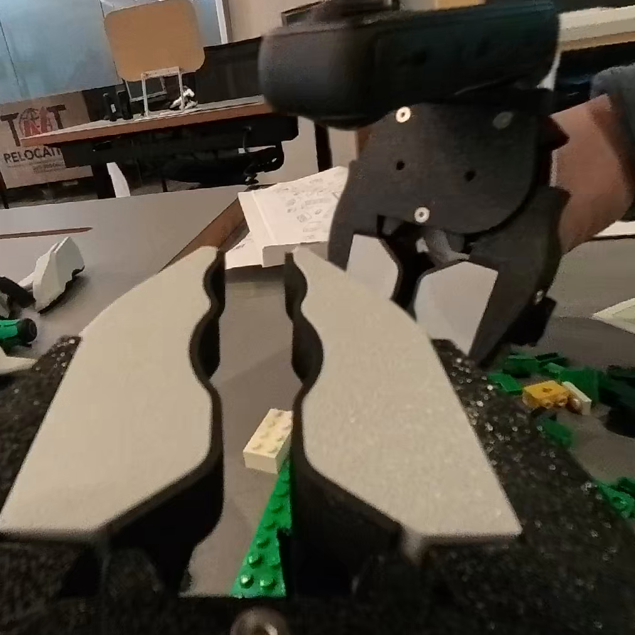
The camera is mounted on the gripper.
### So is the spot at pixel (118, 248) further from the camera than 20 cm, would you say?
yes

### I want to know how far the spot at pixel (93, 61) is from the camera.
375.2 cm

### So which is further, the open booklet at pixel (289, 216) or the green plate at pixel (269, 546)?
the open booklet

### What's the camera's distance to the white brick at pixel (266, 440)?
23.5 cm

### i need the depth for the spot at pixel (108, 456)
7.0 cm

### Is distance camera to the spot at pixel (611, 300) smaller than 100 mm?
no

